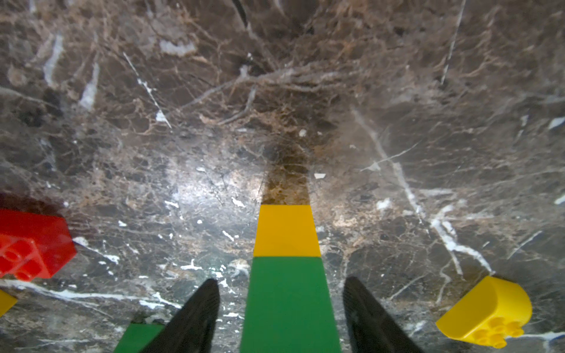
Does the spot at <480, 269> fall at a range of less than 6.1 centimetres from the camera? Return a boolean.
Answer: false
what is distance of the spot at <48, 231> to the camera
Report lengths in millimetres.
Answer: about 122 millimetres
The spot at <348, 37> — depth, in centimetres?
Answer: about 8.8 centimetres
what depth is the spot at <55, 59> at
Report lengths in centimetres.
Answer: about 9.1 centimetres
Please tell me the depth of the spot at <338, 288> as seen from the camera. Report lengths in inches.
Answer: about 6.3 inches
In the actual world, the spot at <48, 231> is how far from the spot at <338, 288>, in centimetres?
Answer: about 20.1 centimetres
